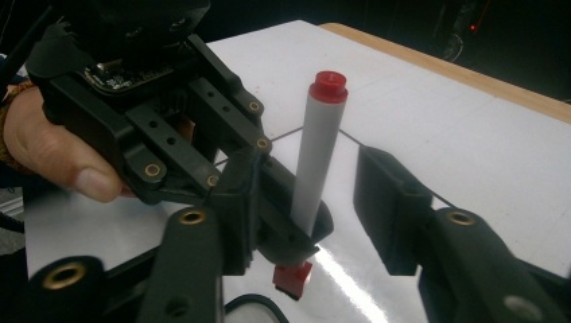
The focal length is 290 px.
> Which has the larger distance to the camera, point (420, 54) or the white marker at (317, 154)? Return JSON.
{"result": "point (420, 54)"}
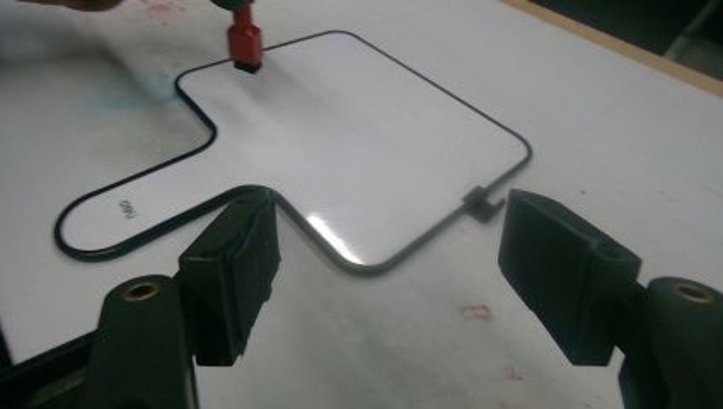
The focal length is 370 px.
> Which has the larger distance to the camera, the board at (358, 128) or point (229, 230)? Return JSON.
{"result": "board at (358, 128)"}
